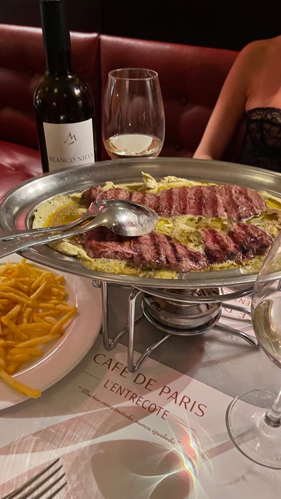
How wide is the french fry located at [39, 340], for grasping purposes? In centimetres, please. 0.8
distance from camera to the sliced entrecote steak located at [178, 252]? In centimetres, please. 56.9
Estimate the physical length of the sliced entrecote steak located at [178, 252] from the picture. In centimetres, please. 21.2
